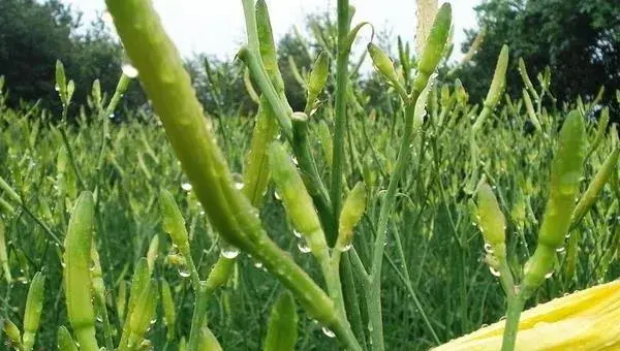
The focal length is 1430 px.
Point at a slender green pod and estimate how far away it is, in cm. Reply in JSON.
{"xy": [558, 201], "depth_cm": 63.8}
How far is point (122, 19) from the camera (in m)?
0.480
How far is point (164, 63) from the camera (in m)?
0.488
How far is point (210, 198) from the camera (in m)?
0.524
